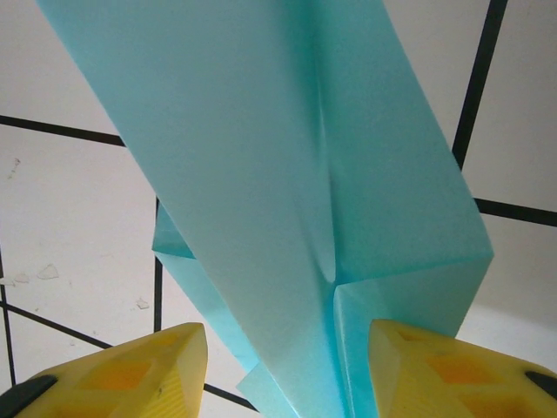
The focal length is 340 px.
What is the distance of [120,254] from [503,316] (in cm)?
14.5

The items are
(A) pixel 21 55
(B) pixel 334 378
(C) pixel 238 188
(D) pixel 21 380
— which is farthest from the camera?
(D) pixel 21 380

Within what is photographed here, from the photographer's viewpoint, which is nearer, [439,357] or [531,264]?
[439,357]

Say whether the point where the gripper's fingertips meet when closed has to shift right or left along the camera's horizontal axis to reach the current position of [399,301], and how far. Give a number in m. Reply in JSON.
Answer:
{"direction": "right", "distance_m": 0.030}

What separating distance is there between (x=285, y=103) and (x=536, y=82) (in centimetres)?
6.5

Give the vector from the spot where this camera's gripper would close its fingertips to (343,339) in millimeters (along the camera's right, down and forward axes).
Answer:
(17, 3, 9)

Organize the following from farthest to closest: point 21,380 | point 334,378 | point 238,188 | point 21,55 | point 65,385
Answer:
1. point 21,380
2. point 21,55
3. point 334,378
4. point 238,188
5. point 65,385

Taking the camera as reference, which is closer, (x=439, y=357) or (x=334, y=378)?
(x=439, y=357)

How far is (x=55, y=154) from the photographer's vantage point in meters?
0.148

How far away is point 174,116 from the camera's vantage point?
0.077 metres

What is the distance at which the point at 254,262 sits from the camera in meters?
0.090

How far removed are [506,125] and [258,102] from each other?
0.067 meters

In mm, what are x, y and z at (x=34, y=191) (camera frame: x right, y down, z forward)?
(-113, -10, 158)

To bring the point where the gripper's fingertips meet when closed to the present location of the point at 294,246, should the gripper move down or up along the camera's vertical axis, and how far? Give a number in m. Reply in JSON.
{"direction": "up", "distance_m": 0.025}

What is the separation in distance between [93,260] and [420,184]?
0.464 ft

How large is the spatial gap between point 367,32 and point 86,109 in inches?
4.39

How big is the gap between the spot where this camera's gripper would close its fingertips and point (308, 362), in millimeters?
17

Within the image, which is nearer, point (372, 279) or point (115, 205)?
point (372, 279)

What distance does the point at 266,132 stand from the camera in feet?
0.278

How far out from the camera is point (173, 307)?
0.145 meters

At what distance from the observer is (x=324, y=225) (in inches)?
3.73

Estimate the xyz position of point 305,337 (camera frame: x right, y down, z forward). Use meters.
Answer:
(0.008, 0.036, 0.100)

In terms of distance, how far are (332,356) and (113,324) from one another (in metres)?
0.110

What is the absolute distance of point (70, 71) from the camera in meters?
0.135

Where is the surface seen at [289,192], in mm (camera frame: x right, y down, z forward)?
(3, -5, 89)

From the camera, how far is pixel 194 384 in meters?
0.085

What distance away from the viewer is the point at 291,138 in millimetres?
88
